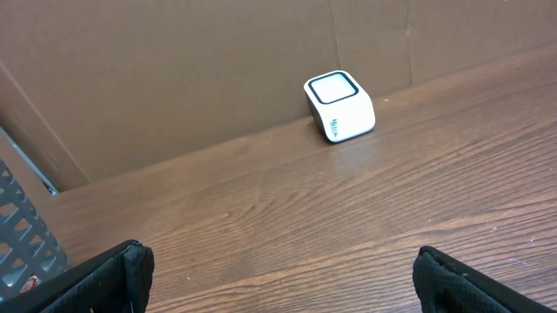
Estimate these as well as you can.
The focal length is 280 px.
* **camera depth of the white barcode scanner (cm):** 47
* **lateral gap to the white barcode scanner (cm; count right as positive):** +10
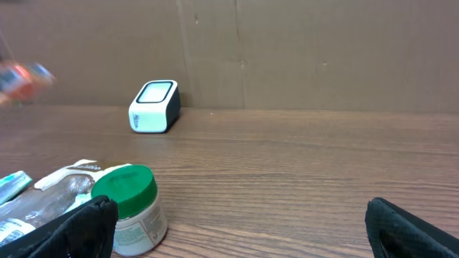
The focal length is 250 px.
* **camera depth of the green-lidded jar (cm):** 27
* **lateral gap to the green-lidded jar (cm; use signs: + is right):** -13
